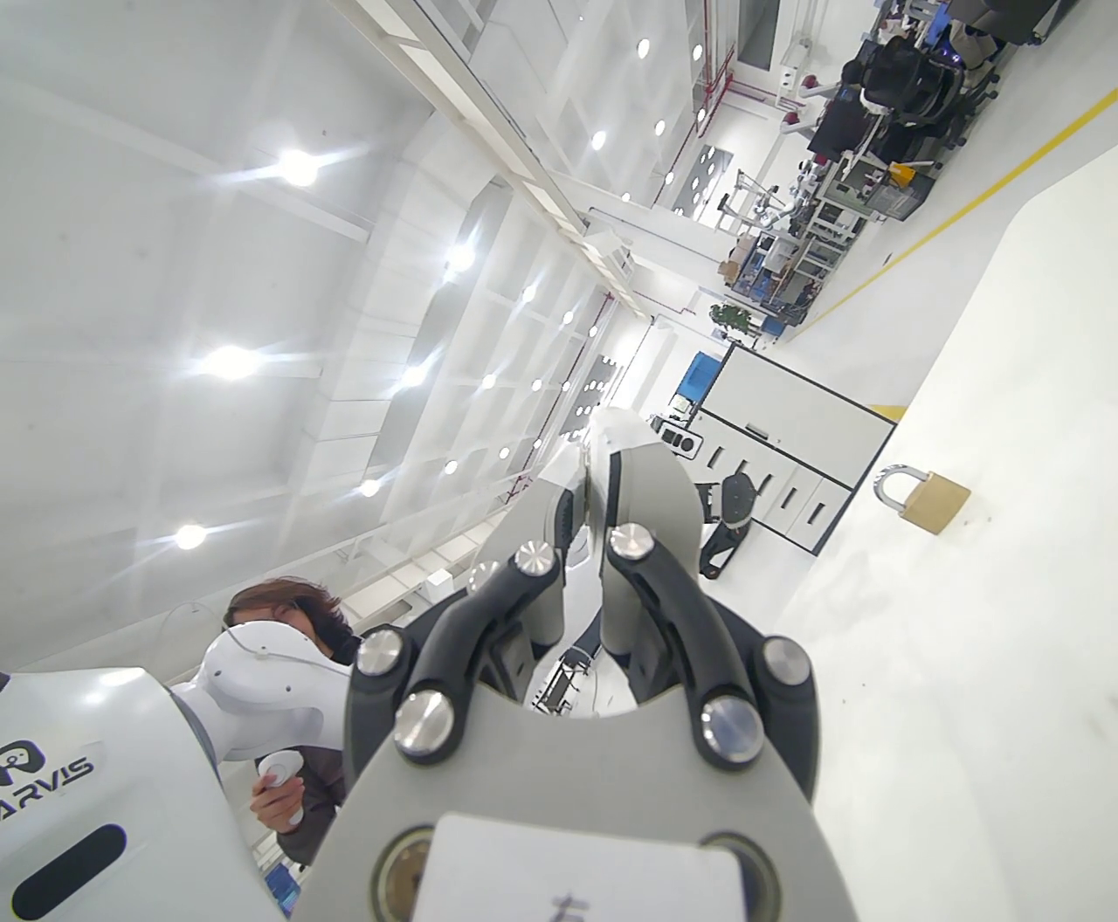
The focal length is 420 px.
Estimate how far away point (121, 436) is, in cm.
277.6
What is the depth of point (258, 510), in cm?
404.4
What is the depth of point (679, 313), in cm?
672.4
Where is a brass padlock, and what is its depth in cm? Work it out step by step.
Pixel: (937, 498)
Edges: (906, 520), (929, 473)
Size in the image = sqrt((929 - 906)^2 + (520 - 473)^2) = 52 px
Actual size ≈ 4.2 cm
Distance from the camera = focal length * actual size / size in the image = 420 * 4.2 / 52 = 33.9 cm
